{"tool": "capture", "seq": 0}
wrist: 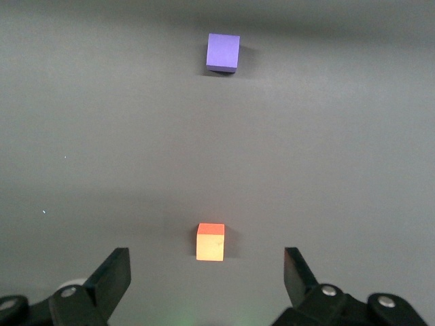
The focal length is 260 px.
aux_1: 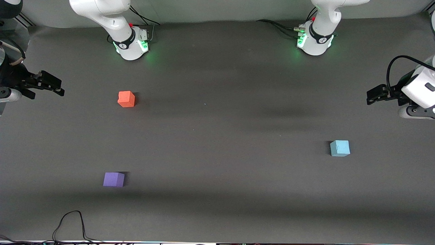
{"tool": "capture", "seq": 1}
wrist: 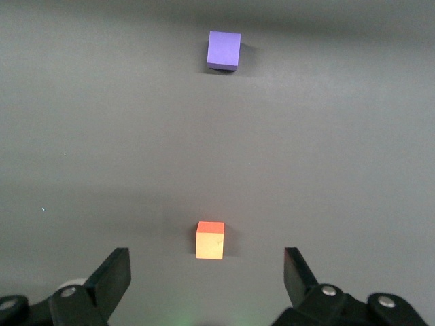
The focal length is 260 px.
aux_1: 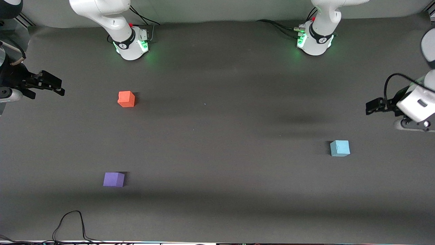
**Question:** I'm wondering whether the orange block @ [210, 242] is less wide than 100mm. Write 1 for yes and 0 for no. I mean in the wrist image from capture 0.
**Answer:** 1

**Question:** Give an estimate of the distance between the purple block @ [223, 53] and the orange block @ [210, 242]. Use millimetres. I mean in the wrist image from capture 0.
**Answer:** 399mm

